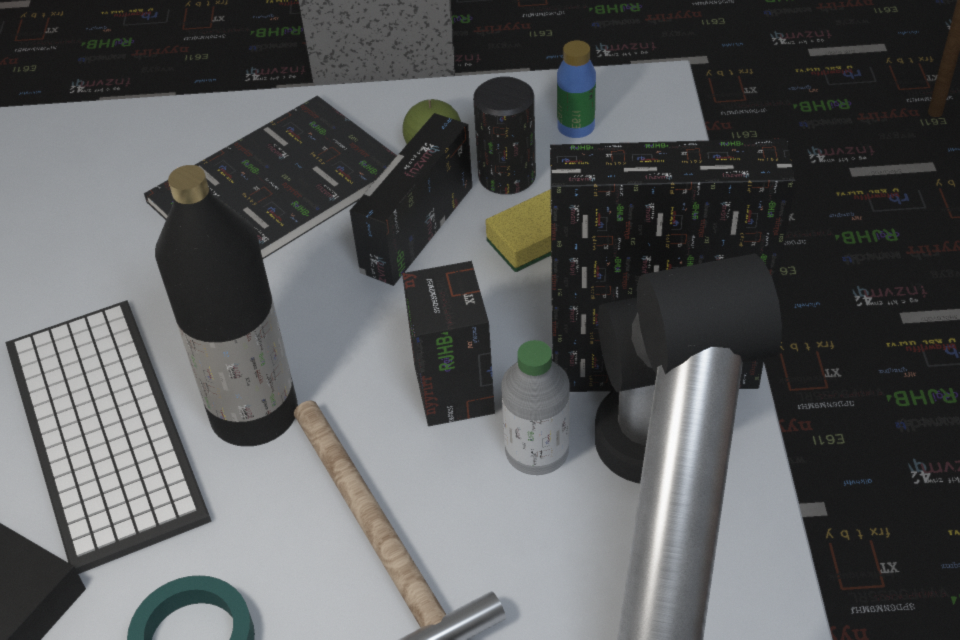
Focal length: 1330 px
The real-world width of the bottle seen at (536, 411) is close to 5.8 cm.
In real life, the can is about 13.2 cm long.
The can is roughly 6.3 cm across.
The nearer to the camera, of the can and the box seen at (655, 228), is the box.
